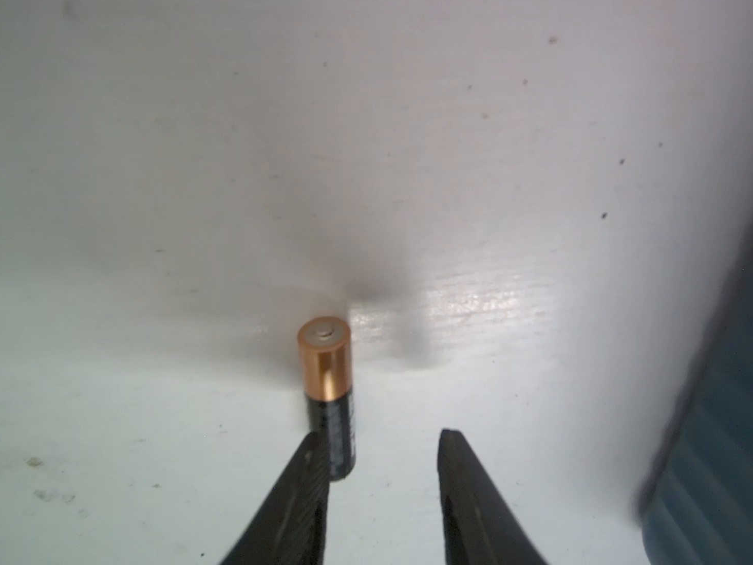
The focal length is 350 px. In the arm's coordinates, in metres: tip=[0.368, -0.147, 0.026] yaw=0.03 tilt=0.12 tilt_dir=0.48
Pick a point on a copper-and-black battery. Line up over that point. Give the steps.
Copper-and-black battery: at (325, 375)
Going straight down, the gripper lands at: (383, 398)
Gap right in the image: about -0.016 m
Gap up in the image: about 0.021 m
Image right, in the arm's axes = (cos(yaw), sin(yaw)) = (cos(0.03), sin(0.03)) = (1.000, 0.030)
Image up, in the arm's axes = (-sin(yaw), cos(yaw)) = (-0.030, 1.000)
Move = gap right * image right + gap up * image up = -0.016 * (1.000, 0.030) + 0.021 * (-0.030, 1.000) = (-0.017, 0.021) m
Goal = tip + move = (0.368, -0.147) + (-0.017, 0.021) = (0.351, -0.126) m
Distance to move = sqrt((-0.017)^2 + 0.021^2) = 0.027 m
Lined up before the move (within 0.02 m)? 0.027 >= 0.02, so no
